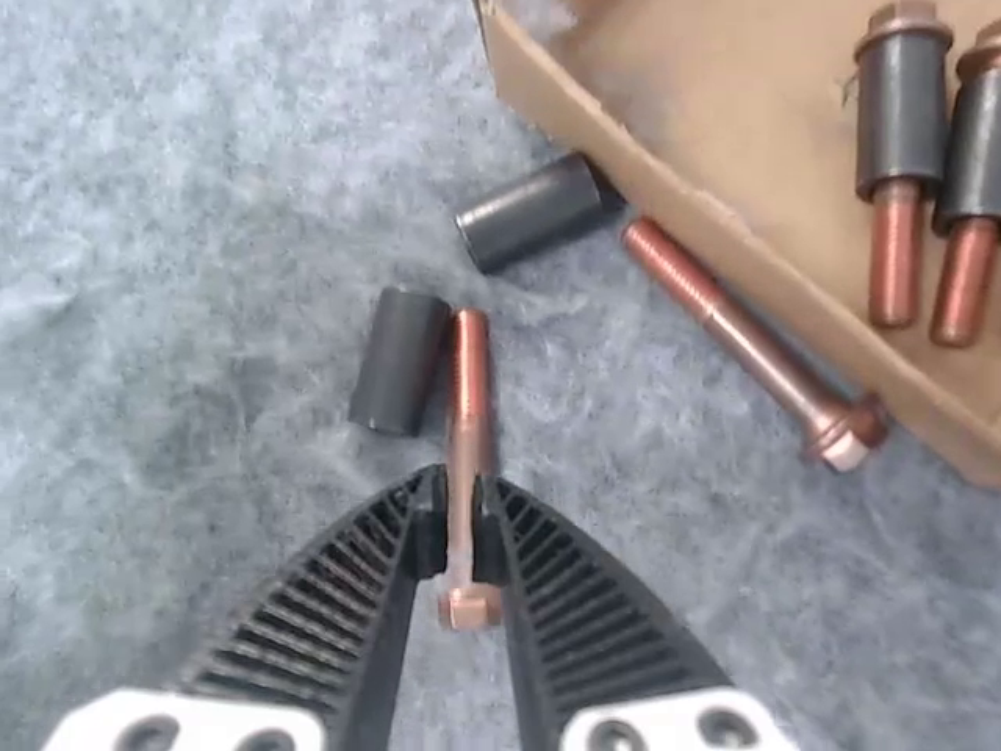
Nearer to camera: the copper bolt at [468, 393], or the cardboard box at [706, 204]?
The cardboard box.
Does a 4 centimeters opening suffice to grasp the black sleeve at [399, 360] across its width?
Yep.
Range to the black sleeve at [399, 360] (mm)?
178 millimeters.
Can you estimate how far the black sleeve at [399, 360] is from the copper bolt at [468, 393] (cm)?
2 centimeters.
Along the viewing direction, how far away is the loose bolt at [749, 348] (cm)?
17 centimeters.
